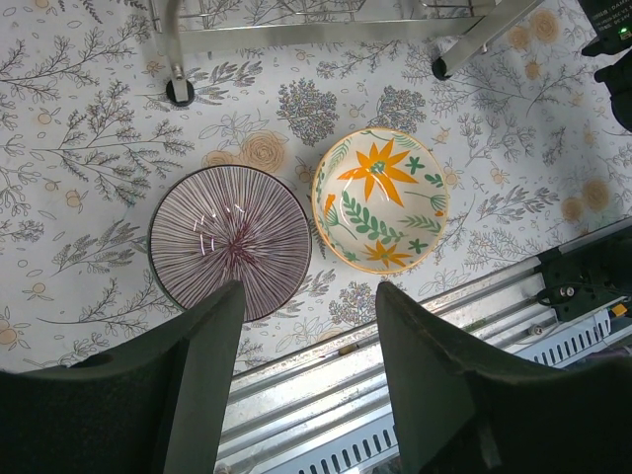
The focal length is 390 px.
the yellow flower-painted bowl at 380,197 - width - 12.0 cm
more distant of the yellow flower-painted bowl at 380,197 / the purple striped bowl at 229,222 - The yellow flower-painted bowl
